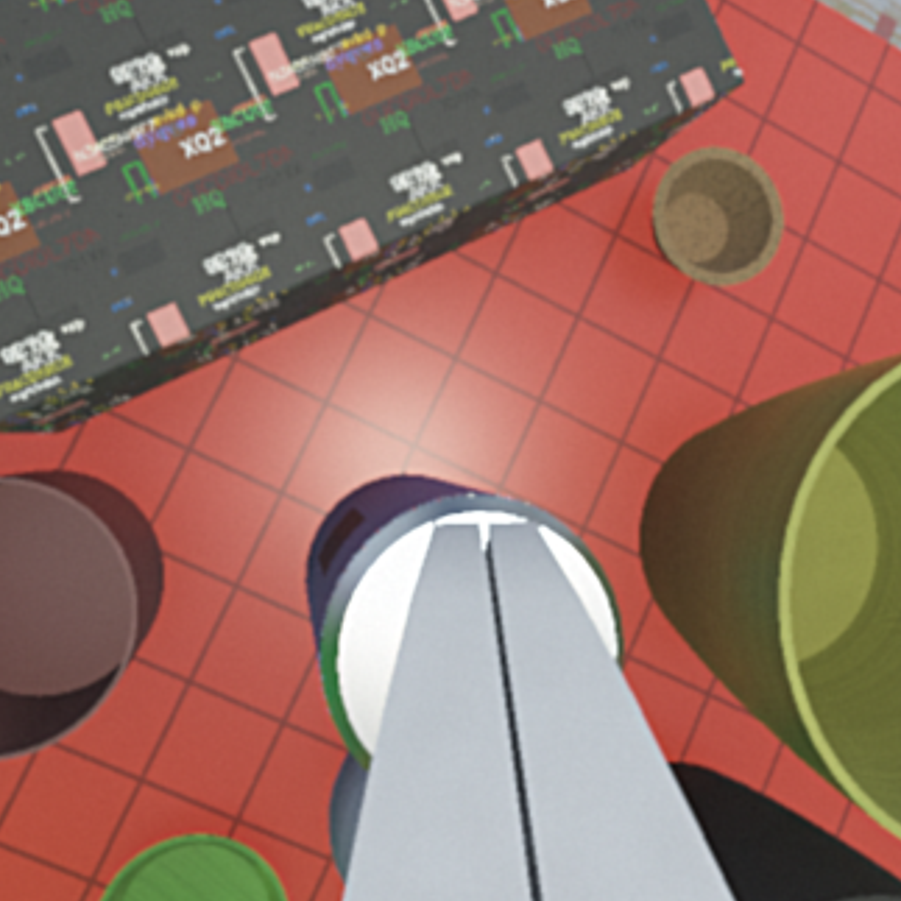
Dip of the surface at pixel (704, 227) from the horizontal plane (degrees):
0 deg
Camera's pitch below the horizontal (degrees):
77 deg
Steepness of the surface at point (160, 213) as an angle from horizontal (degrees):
0 deg
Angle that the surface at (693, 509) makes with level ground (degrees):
80 deg
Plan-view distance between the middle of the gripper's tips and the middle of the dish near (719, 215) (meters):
0.163 m
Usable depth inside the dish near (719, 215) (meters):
0.017 m
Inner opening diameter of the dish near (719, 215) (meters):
0.043 m
